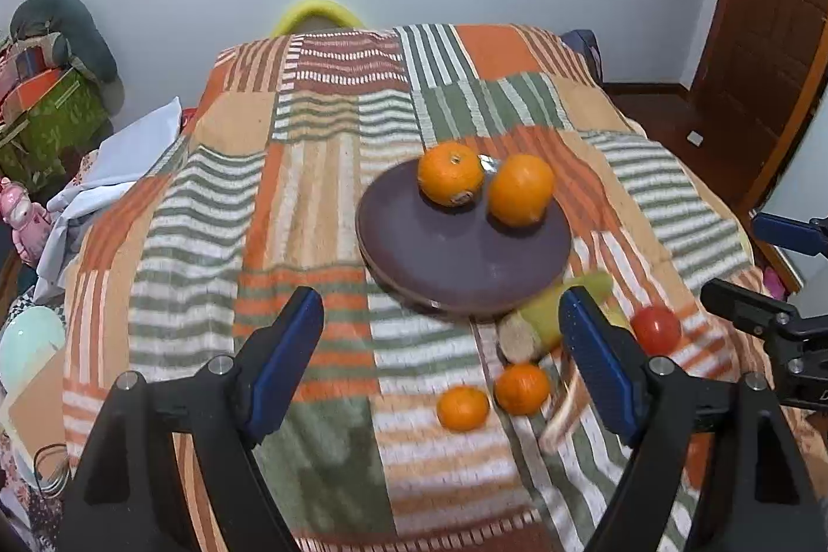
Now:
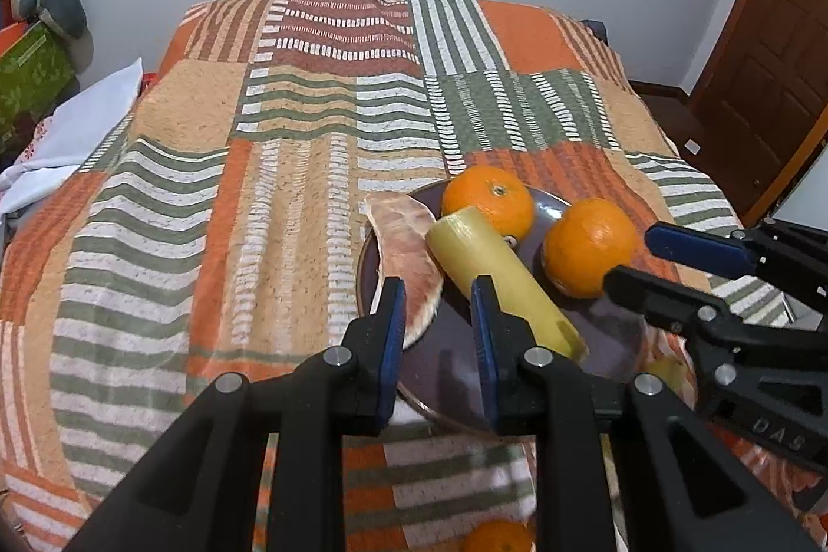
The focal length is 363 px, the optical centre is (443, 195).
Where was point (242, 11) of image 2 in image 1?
[266, 53]
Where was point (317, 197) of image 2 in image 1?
[332, 176]
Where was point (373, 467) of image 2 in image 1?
[362, 337]
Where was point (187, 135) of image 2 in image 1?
[235, 144]
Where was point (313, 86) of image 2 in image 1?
[326, 105]
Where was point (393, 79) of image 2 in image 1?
[386, 95]
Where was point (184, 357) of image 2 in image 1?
[238, 272]
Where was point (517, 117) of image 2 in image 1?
[482, 112]
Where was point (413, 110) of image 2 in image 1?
[401, 115]
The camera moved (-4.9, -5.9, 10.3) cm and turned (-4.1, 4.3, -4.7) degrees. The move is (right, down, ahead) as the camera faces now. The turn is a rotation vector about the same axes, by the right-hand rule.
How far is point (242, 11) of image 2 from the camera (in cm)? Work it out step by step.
Same point in image 1: (266, 53)
Lens distortion: too large to triangulate
Depth by eye ≈ 36.1 cm
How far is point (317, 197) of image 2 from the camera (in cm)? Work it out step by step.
Same point in image 1: (332, 176)
Lens distortion: small
With the camera's turn undone = (332, 176) rotated by (4.1, -4.3, 4.7) degrees = (304, 138)
Disparity in y = 138 - 197 = -59 px
Pixels from centre = 138 - 195 = -57 px
Depth = (focal length * move down - pixels from centre * move ahead) / disparity = (363 * (-5.9) - (-57) * 10.3) / (-59) = (-2141.7 - (-587.1)) / (-59) = -1554.6 / (-59) = 26.3 cm
